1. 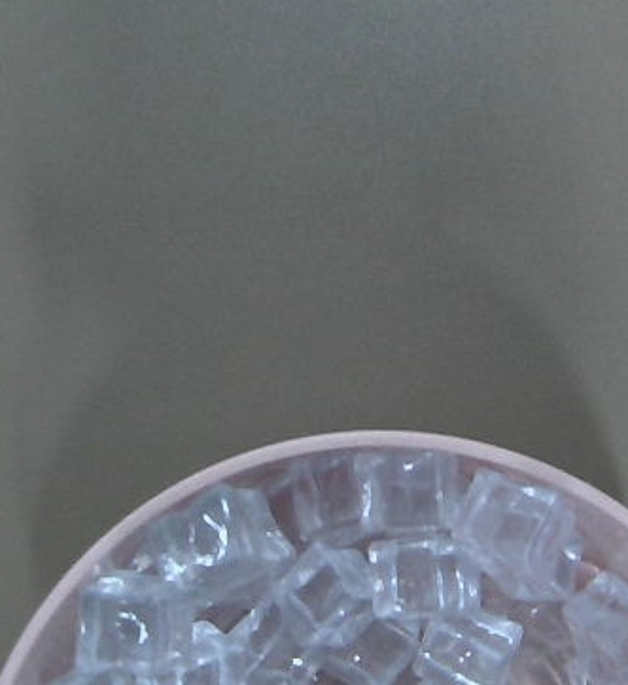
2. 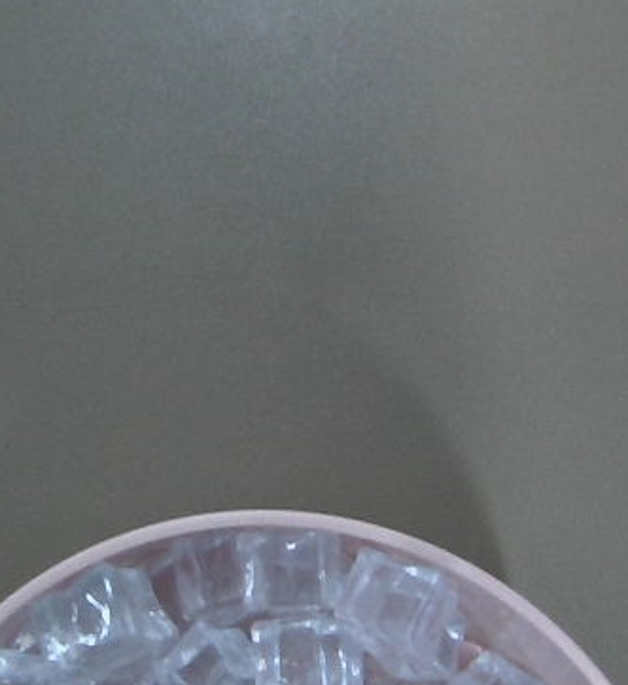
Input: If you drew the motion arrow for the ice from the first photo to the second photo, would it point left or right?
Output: left
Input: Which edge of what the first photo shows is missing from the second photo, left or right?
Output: left
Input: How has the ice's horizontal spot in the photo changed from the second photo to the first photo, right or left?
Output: right
